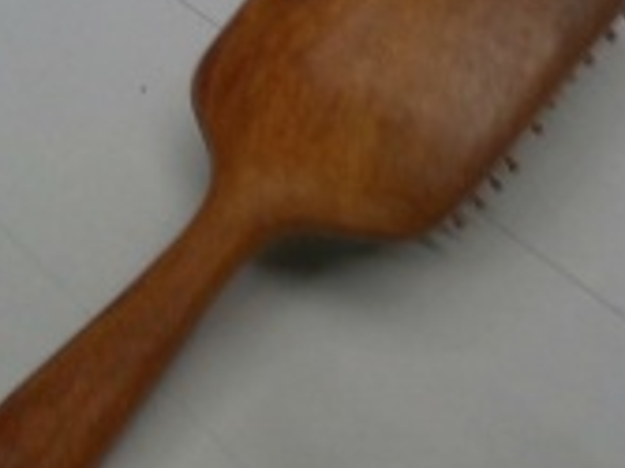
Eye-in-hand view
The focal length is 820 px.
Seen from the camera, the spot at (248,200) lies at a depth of 194 mm.
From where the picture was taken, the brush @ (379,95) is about 192 mm away.
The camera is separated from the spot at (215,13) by 267 mm.
